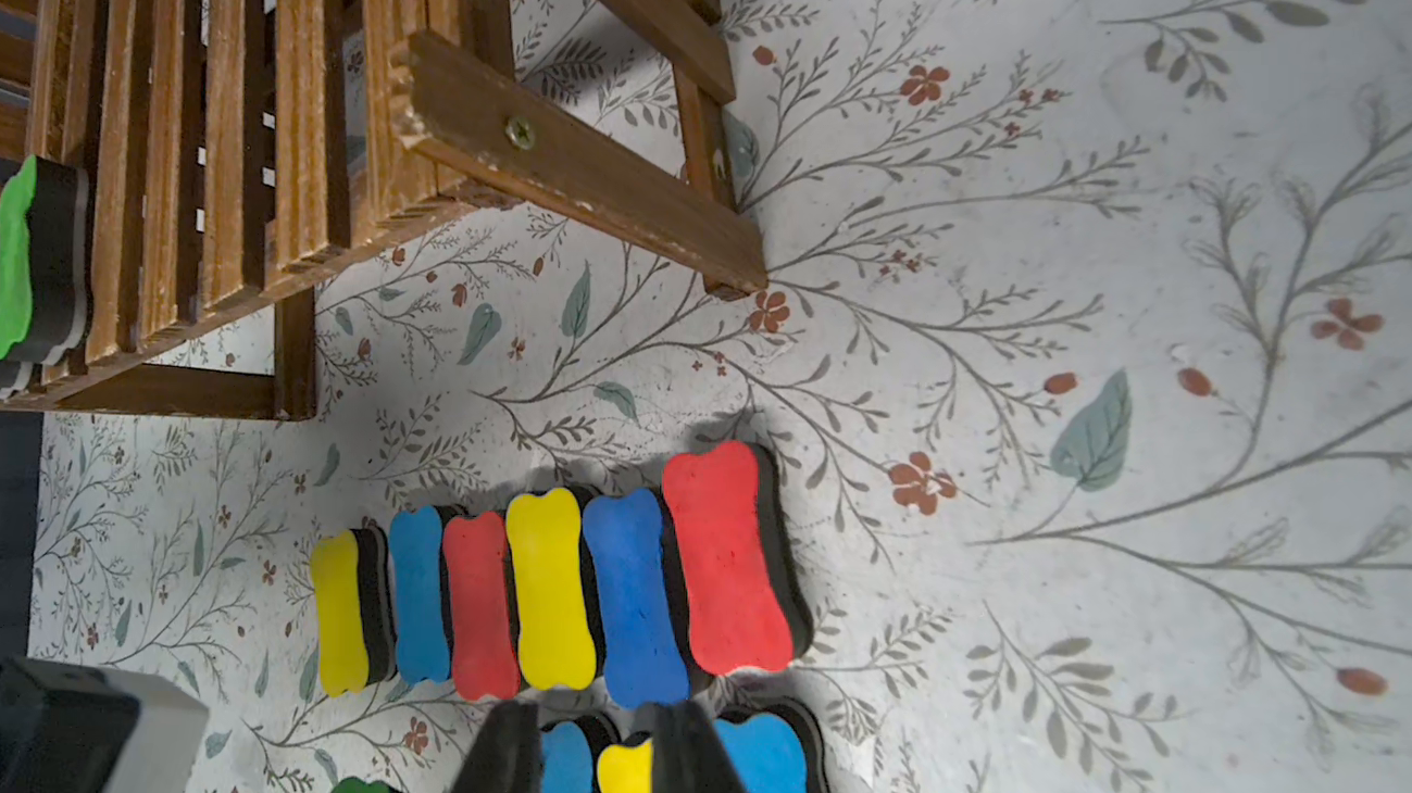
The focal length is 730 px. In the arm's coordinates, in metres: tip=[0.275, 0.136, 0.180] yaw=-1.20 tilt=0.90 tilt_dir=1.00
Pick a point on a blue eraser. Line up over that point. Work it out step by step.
Blue eraser: pixel (623, 521)
Spot straight below the gripper: (929, 599)
Error right in the image ≈ -0.101 m
Error up in the image ≈ 0.021 m
Image right, in the arm's axes = (cos(yaw), sin(yaw)) = (cos(-1.20), sin(-1.20)) = (0.362, -0.932)
Image up, in the arm's axes = (-sin(yaw), cos(yaw)) = (0.932, 0.362)
Move = error right × image right + error up × image up = -0.101 × (0.362, -0.932) + 0.021 × (0.932, 0.362) = (-0.017, 0.102) m
Target = tip + move = (0.275, 0.136) + (-0.017, 0.102) = (0.258, 0.238) m
Distance to move = √((-0.017)² + 0.102²) = 0.103 m
Lined up before moving (within 0.02 m)? 0.103 ≥ 0.02, so no
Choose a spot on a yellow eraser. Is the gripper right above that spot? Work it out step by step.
Yellow eraser: pixel (558, 649)
Spot straight below the gripper: (929, 599)
Error right in the image ≈ -0.134 m
Error up in the image ≈ -0.025 m
Image right, in the arm's axes = (cos(yaw), sin(yaw)) = (cos(-1.20), sin(-1.20)) = (0.362, -0.932)
Image up, in the arm's axes = (-sin(yaw), cos(yaw)) = (0.932, 0.362)
Move = error right × image right + error up × image up = -0.134 × (0.362, -0.932) + (-0.025) × (0.932, 0.362) = (-0.072, 0.116) m
Target = tip + move = (0.275, 0.136) + (-0.072, 0.116) = (0.203, 0.252) m
Distance to move = √((-0.072)² + 0.116²) = 0.137 m
Lined up (within 0.02 m)? 0.137 ≥ 0.02, so no
